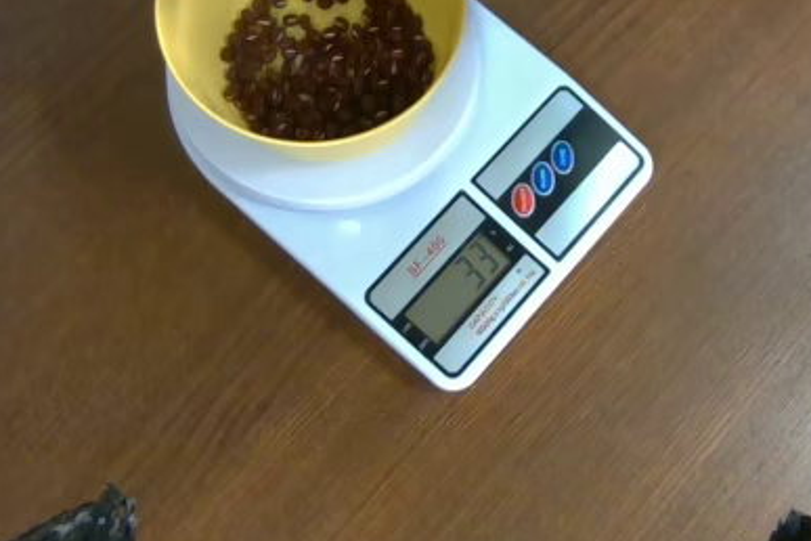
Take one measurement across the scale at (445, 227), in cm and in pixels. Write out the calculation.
True span ≈ 15.1 cm
Edge pixels: (295, 257), (505, 25)
Apparent span = √((505 - 295)² + (257 - 25)²) = 313 px
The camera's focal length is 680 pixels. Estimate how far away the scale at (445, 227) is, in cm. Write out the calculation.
Distance from the camera = focal length · true span / apparent span = 680 · 15.1 / 313 = 32.8 cm
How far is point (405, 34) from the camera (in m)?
0.30
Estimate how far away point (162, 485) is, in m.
0.30
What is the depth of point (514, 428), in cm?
31.6
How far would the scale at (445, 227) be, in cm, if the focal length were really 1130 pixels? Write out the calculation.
Distance from the camera = focal length · true span / apparent span = 1130 · 15.1 / 313 = 54.5 cm
